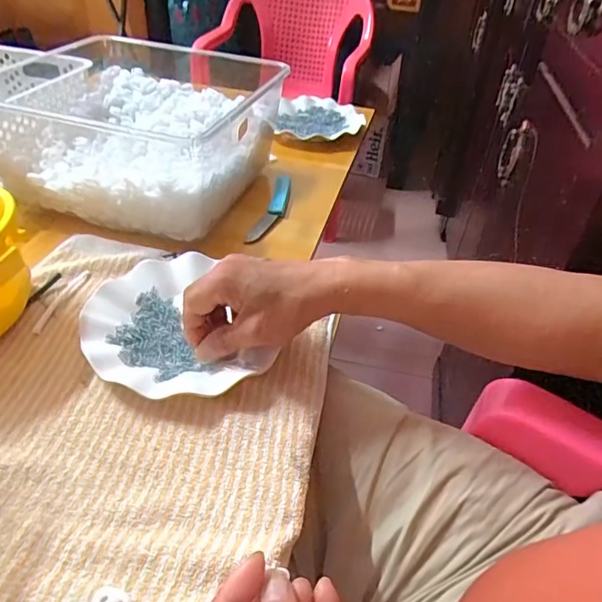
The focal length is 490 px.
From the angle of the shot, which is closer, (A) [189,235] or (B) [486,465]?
(B) [486,465]

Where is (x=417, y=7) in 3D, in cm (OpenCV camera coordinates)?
(36.4, -91.4, 155.5)

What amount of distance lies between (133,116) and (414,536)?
2.084 feet

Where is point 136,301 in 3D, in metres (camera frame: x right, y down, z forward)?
(-0.161, 0.001, 0.477)

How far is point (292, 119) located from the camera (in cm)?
89.4

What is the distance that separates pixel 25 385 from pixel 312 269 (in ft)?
0.848

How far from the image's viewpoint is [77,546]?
309 mm

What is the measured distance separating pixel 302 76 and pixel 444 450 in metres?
1.457

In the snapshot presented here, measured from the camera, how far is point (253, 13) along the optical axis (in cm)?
147.8

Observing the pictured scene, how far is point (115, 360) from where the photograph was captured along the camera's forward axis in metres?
0.410

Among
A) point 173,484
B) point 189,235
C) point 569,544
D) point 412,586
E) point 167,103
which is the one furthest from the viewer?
point 167,103

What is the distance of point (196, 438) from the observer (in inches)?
14.80

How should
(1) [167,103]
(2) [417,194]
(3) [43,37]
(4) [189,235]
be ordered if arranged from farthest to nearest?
(3) [43,37], (2) [417,194], (1) [167,103], (4) [189,235]

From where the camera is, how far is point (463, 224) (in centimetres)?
160.9

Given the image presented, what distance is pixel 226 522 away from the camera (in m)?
0.327

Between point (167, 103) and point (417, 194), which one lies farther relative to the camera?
point (417, 194)

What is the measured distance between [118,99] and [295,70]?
1.015 metres

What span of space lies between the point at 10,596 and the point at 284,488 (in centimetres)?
17.8

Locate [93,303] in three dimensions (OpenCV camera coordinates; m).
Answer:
(-0.194, 0.002, 0.455)

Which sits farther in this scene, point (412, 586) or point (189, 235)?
point (189, 235)

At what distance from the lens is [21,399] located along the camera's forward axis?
1.296 ft

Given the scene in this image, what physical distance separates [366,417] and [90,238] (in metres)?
0.373

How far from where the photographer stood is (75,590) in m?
0.291
